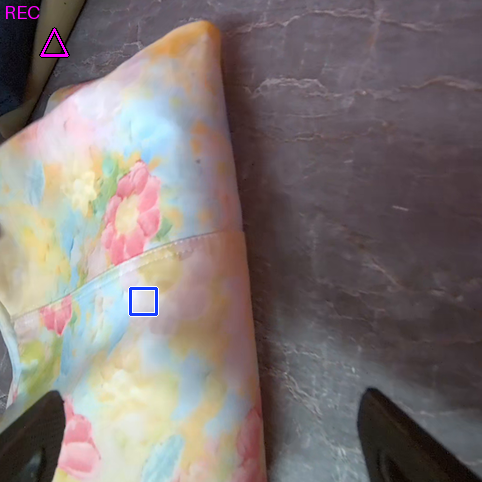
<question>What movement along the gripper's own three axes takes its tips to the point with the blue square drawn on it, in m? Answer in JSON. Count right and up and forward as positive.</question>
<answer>{"right_m": -0.028, "up_m": 0.005, "forward_m": 0.045}</answer>
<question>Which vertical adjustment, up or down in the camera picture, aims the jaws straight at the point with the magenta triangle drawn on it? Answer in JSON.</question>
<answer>{"estimate": "up"}</answer>
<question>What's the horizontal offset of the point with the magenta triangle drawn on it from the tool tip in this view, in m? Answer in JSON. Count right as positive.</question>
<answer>{"right_m": -0.142}</answer>
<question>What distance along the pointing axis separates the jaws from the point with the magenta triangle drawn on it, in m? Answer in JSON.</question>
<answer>{"estimate_m": 0.261}</answer>
